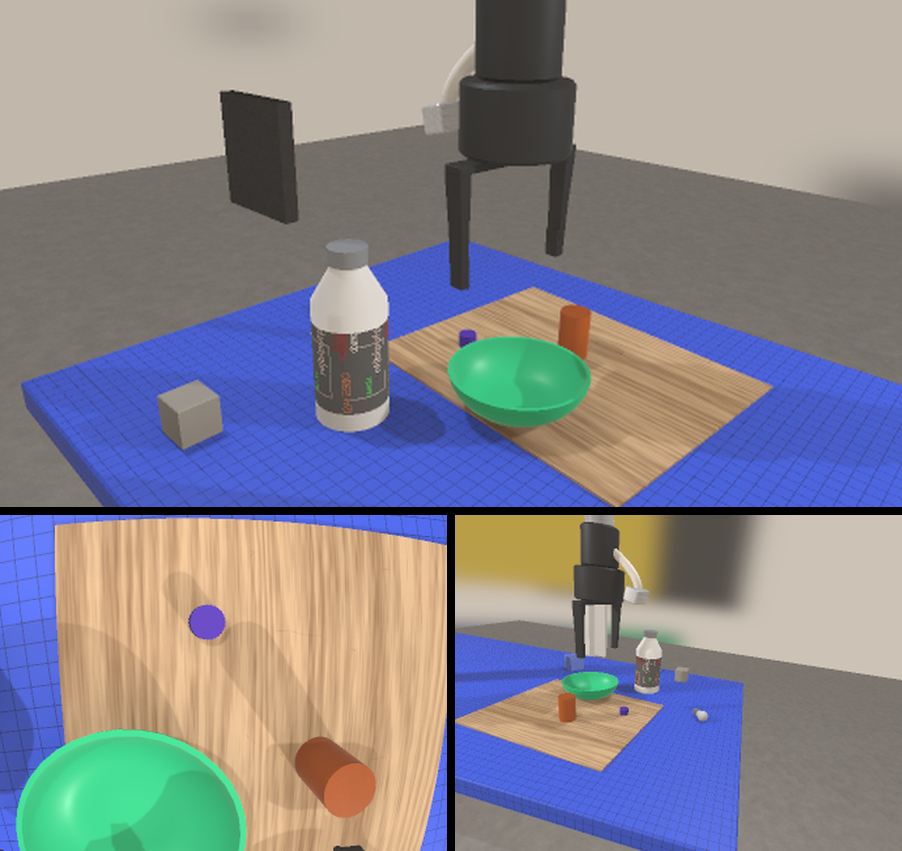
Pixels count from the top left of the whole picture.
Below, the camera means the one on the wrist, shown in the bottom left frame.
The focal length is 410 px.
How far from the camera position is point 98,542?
0.609ft

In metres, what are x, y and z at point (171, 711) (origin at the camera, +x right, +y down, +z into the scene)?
(-0.026, 0.015, 0.204)

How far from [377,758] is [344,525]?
0.133 m

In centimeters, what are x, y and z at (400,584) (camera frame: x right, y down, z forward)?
(10.2, -5.7, 21.4)

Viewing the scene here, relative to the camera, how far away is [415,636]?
22.0 cm

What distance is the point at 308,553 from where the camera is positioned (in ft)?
0.666

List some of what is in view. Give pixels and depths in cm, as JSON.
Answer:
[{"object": "bowl", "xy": [131, 828], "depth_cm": 20.6}, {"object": "cylinder", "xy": [335, 776], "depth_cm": 17.6}, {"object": "cap", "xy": [206, 622], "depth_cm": 18.8}]

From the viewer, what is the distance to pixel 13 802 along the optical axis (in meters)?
0.199

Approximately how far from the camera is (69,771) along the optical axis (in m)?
0.188

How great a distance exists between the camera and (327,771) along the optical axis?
0.181 meters

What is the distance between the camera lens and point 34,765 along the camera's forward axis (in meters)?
0.198

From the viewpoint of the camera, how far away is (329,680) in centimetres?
21.5
